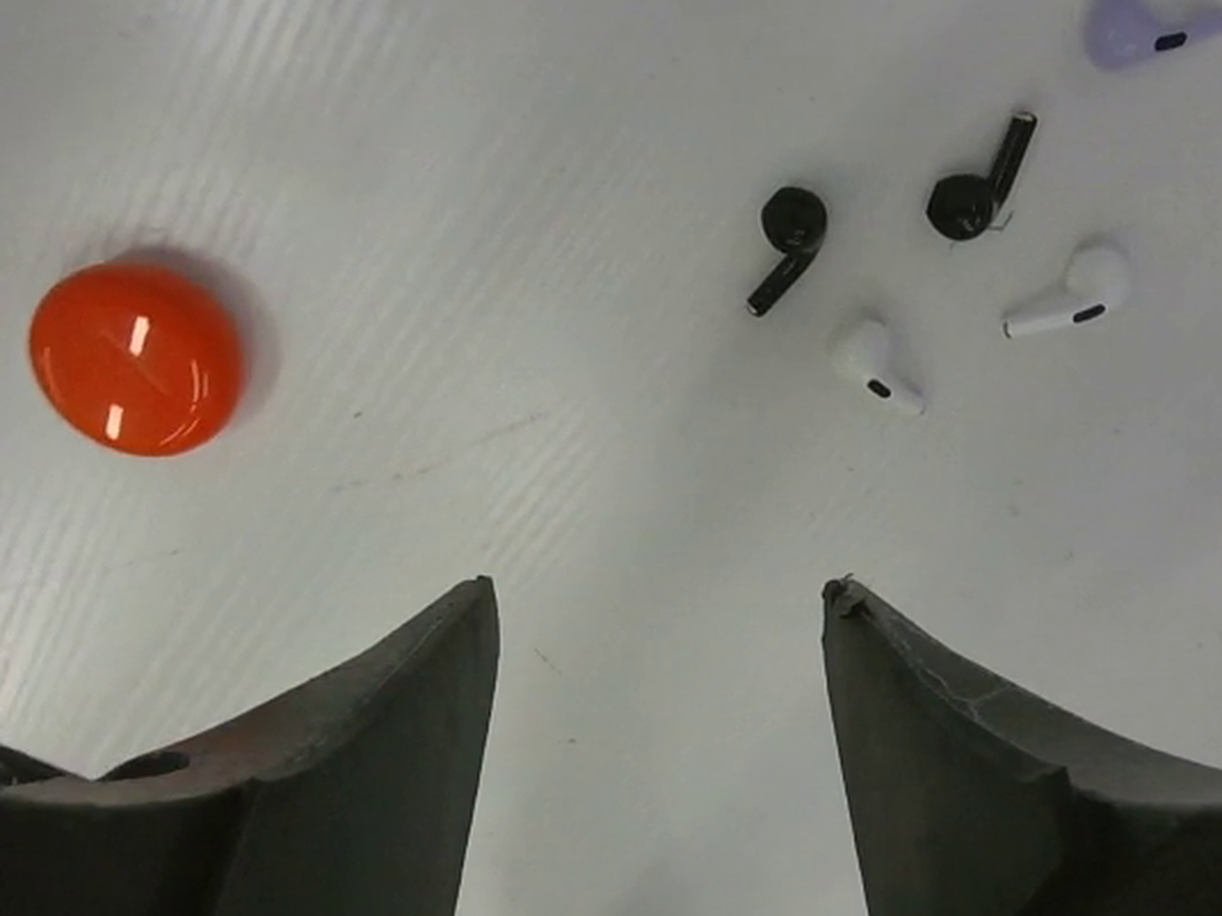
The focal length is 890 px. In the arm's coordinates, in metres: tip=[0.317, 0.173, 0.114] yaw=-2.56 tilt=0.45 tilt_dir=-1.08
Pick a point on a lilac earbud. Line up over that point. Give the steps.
Lilac earbud: pixel (1124, 35)
Going straight down, the gripper lands at: (646, 394)
Gap right in the picture: about 0.109 m
Gap up in the picture: about 0.089 m
Picture right, in the arm's axes = (cos(yaw), sin(yaw)) = (cos(-2.56), sin(-2.56)) = (-0.836, -0.549)
Picture up, in the arm's axes = (-sin(yaw), cos(yaw)) = (0.549, -0.836)
Move = gap right * picture right + gap up * picture up = 0.109 * (-0.836, -0.549) + 0.089 * (0.549, -0.836) = (-0.042, -0.134) m
Goal = tip + move = (0.317, 0.173) + (-0.042, -0.134) = (0.275, 0.039) m
Length of the move = sqrt((-0.042)^2 + (-0.134)^2) = 0.140 m
Lined up before the move (within 0.02 m)? 0.140 >= 0.02, so no
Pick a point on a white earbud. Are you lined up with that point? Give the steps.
White earbud: pixel (1099, 275)
Going straight down, the gripper lands at: (646, 394)
Gap right in the picture: about 0.116 m
Gap up in the picture: about 0.034 m
Picture right, in the arm's axes = (cos(yaw), sin(yaw)) = (cos(-2.56), sin(-2.56)) = (-0.836, -0.549)
Picture up, in the arm's axes = (-sin(yaw), cos(yaw)) = (0.549, -0.836)
Move = gap right * picture right + gap up * picture up = 0.116 * (-0.836, -0.549) + 0.034 * (0.549, -0.836) = (-0.078, -0.092) m
Goal = tip + move = (0.317, 0.173) + (-0.078, -0.092) = (0.239, 0.081) m
Length of the move = sqrt((-0.078)^2 + (-0.092)^2) = 0.121 m
Lined up (within 0.02 m)? 0.121 >= 0.02, so no
